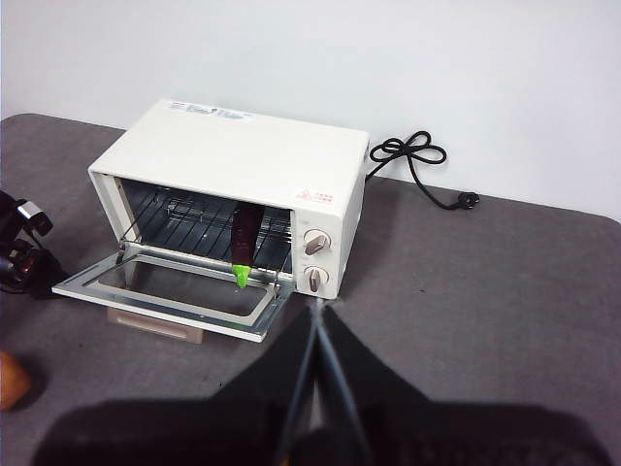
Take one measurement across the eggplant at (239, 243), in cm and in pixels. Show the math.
Actual span: about 3.7 cm
Edge pixels: (230, 242), (255, 247)
Apparent span = sqrt((255 - 230)^2 + (247 - 242)^2) = 25 px
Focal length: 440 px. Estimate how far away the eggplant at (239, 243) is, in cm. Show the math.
Distance from the camera = focal length * actual span / apparent span = 440 * 3.7 / 25 = 65.1 cm
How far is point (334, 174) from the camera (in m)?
0.612
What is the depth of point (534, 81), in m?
0.748
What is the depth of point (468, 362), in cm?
64.1
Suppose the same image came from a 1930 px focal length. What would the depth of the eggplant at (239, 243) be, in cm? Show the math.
Distance from the camera = focal length * actual span / apparent span = 1930 * 3.7 / 25 = 285.6 cm
